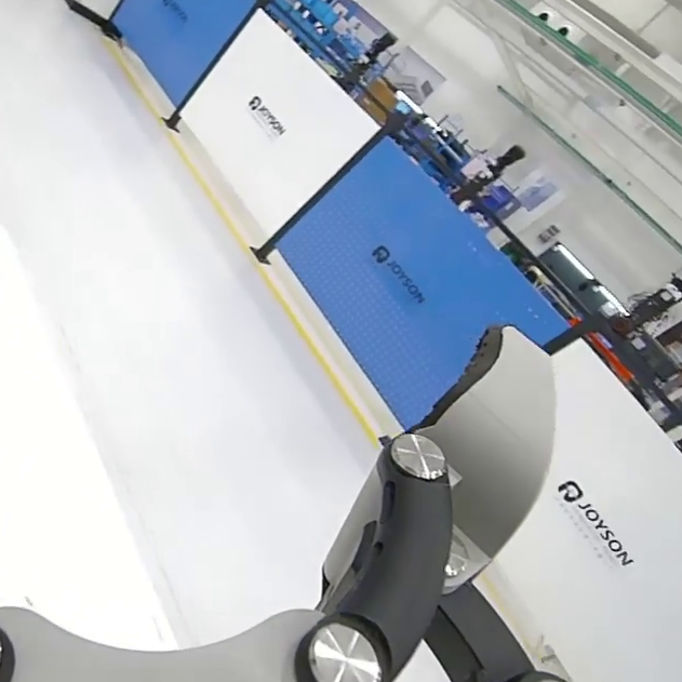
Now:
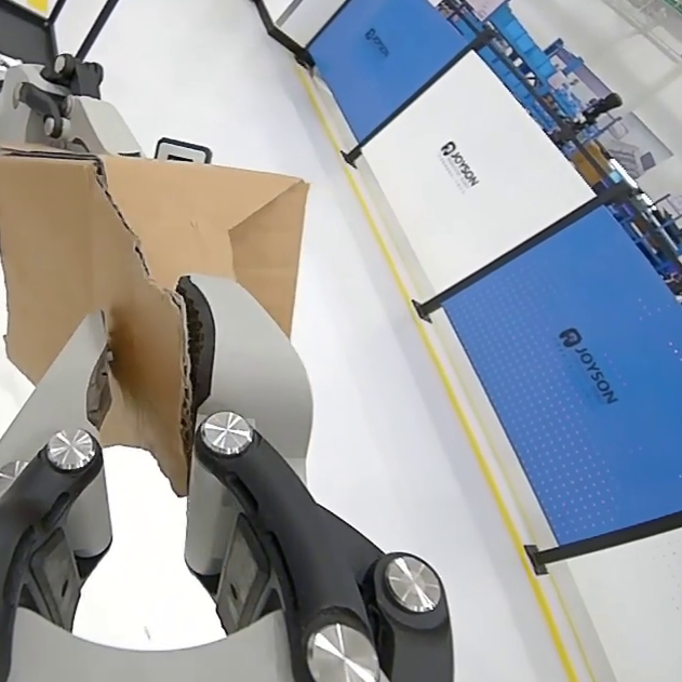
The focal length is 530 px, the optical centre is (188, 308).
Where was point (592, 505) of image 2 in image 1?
[423, 391]
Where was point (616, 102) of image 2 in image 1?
[392, 39]
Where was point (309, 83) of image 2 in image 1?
[120, 54]
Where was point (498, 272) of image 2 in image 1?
[319, 210]
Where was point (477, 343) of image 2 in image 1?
[309, 274]
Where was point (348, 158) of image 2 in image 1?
[169, 123]
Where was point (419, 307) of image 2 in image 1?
[257, 252]
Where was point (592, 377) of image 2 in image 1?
[407, 285]
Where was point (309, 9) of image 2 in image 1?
out of view
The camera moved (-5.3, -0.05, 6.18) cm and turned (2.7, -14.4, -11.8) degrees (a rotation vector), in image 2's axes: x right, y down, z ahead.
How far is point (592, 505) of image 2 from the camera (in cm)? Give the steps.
Same point in image 1: (423, 391)
Lens distortion: too large to triangulate
Estimated depth ≈ 216.1 cm
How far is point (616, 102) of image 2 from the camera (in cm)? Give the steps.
Same point in image 1: (392, 39)
Lens distortion: too large to triangulate
Estimated depth ≈ 395.7 cm
